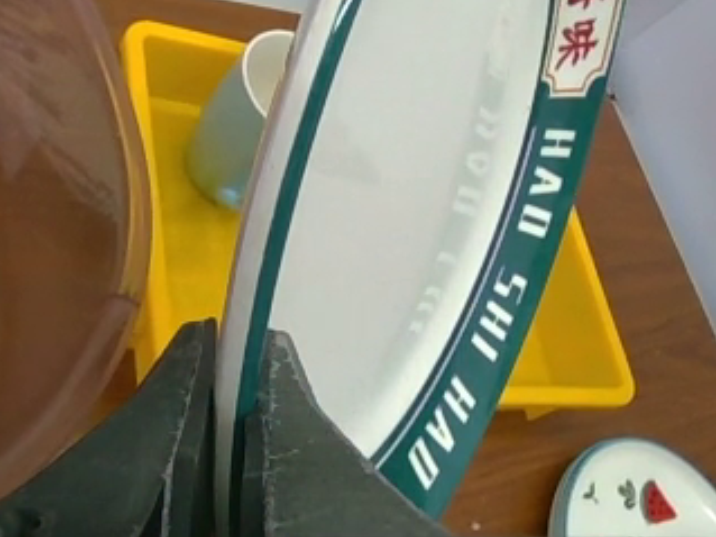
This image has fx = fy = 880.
Please report the distance between the lens and the spot at (519, 90).
I'd estimate 0.255 m.

Quick one: the spot at (564, 324) nearer the lens than the spot at (7, 225)? Reply YES or NO.
NO

From where this photo was taken, how far away is the spot at (423, 106)?
It's about 0.209 m away.

